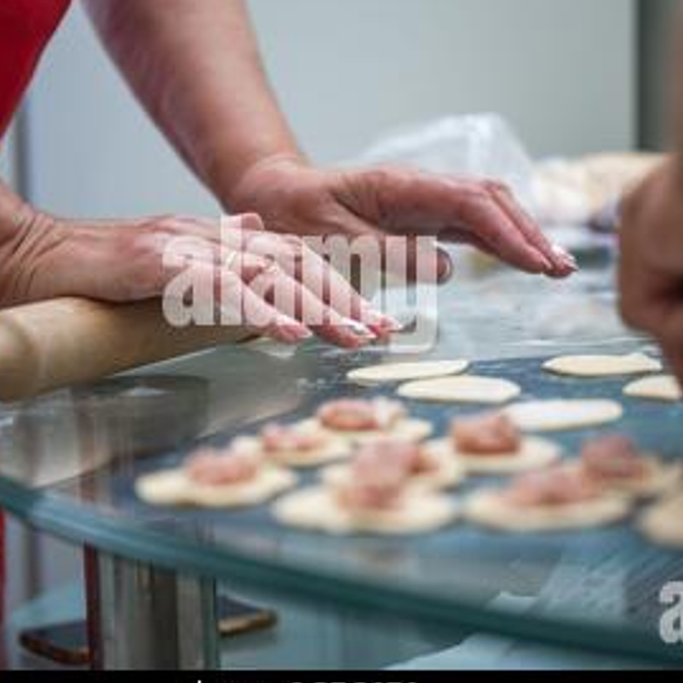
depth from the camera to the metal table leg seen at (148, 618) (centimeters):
99.8
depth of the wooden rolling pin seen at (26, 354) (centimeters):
107.4
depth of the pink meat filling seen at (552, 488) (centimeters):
91.6
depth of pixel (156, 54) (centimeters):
157.9
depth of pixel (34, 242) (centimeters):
118.0
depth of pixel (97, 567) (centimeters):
101.1
